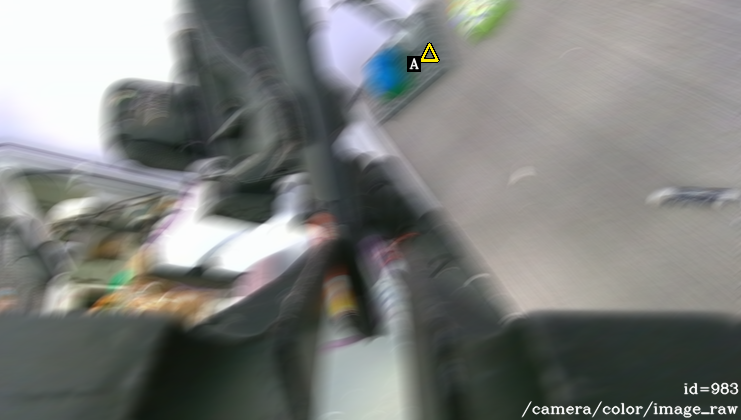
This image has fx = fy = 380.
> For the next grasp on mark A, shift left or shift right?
Right
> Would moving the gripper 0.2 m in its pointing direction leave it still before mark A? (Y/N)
Y
